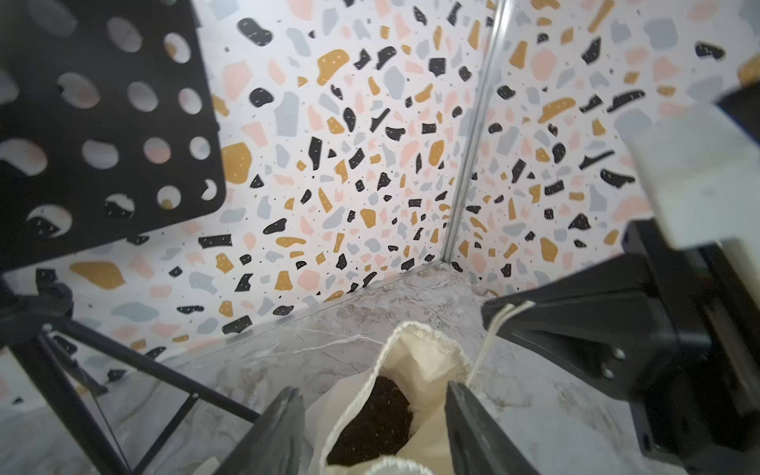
**How far is the white drawstring at (510, 310) in front of your fingers, counting only the direction they point?
[A] 59 millimeters [B] 108 millimeters**
[A] 59 millimeters

**To get my fingers lined up with the white drawstring at (510, 310), which way and how far do I move sideways?
[A] 78 millimeters to the left [B] 78 millimeters to the right**
[B] 78 millimeters to the right

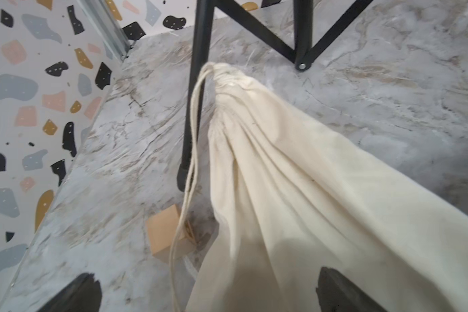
**How far is the small wooden block at (162, 223) in front of your fingers, counting only the direction they point?
[A] 82 millimeters [B] 57 millimeters [C] 27 millimeters [D] 39 millimeters**
[A] 82 millimeters

**To get my fingers lined up with the small wooden block at (162, 223), which way and how far do I move sideways?
[A] 39 millimeters to the right [B] 39 millimeters to the left**
[B] 39 millimeters to the left

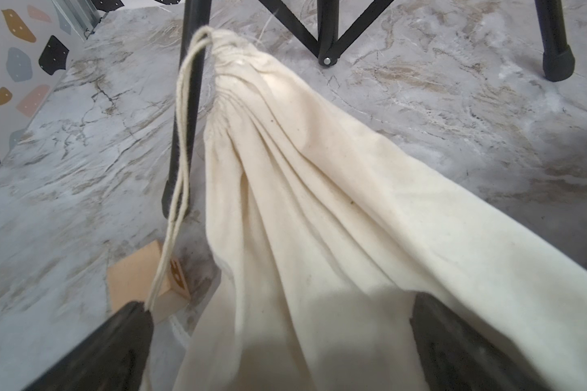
**How far is the bag at (293, 157) in front of your fingers, counting only the direction they point?
[A] 39 millimeters [B] 18 millimeters [C] 4 millimeters [D] 8 millimeters**
[A] 39 millimeters

**To get my fingers lined up with the bag at (293, 157), which way and how far do I move sideways? [millimeters]**
5 millimeters to the right.

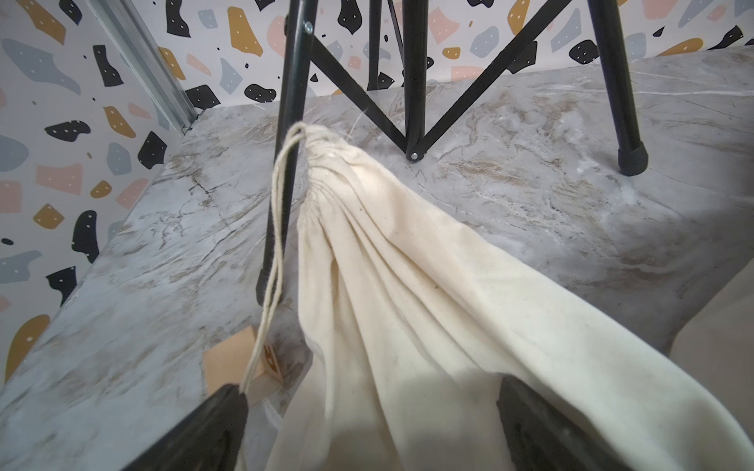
**How far is the small wooden block at (226, 358) in front of your fingers, counting only the direction they point?
[A] 43 millimeters [B] 69 millimeters**
[A] 43 millimeters

**To get my fingers lined up with the bag at (425, 314), which way and how far do I move sideways?
[A] 20 millimeters to the left [B] 20 millimeters to the right**
[B] 20 millimeters to the right

